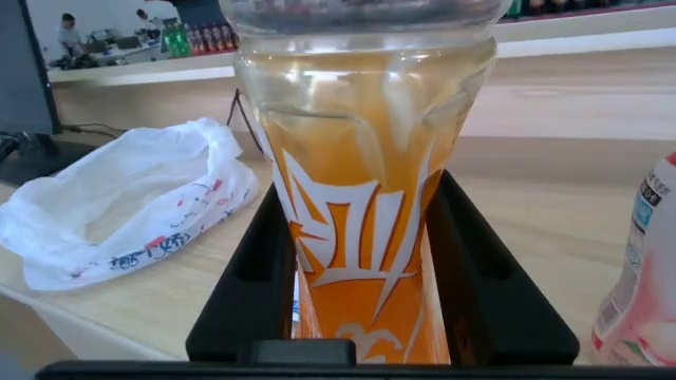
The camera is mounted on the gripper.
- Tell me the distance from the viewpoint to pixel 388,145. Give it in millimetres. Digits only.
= 79
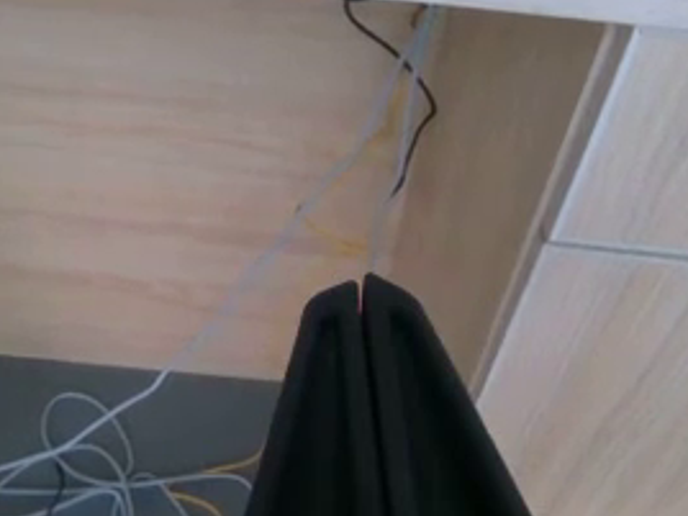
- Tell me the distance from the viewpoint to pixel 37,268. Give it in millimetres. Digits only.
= 1141
